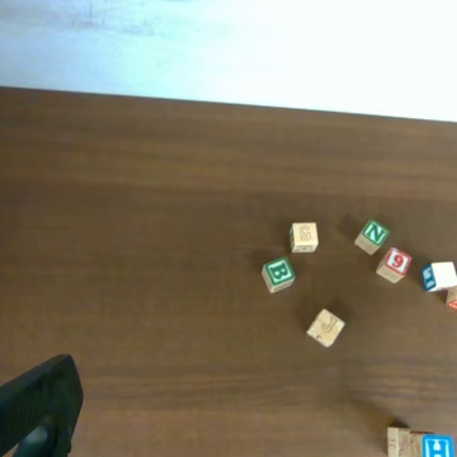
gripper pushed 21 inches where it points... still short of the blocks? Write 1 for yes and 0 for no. 0
